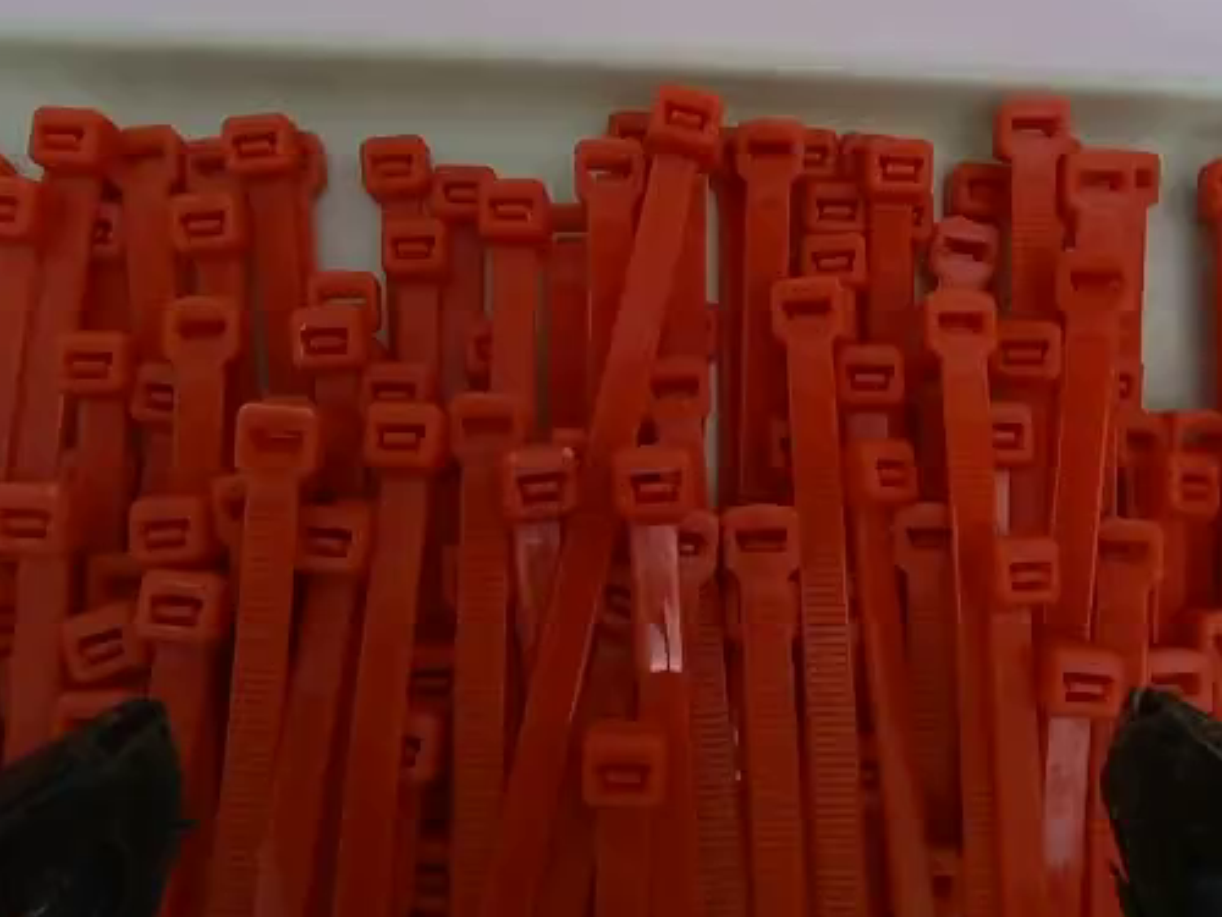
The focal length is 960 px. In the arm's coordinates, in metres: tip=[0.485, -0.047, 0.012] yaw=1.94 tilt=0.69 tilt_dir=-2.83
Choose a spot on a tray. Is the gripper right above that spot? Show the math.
Tray: at (575, 77)
Spot straight below the gripper: (641, 732)
Gap right in the image ≈ -0.009 m
Gap up in the image ≈ 0.088 m
Image right, in the arm's axes = (cos(yaw), sin(yaw)) = (cos(1.94), sin(1.94)) = (-0.361, 0.933)
Image up, in the arm's axes = (-sin(yaw), cos(yaw)) = (-0.933, -0.361)
Move = gap right × image right + gap up × image up = -0.009 × (-0.361, 0.933) + 0.088 × (-0.933, -0.361) = (-0.079, -0.040) m
Target = tip + move = (0.485, -0.047) + (-0.079, -0.040) = (0.406, -0.087) m
Distance to move = √((-0.079)² + (-0.040)²) = 0.089 m
Lined up (within 0.02 m)? 0.089 ≥ 0.02, so no
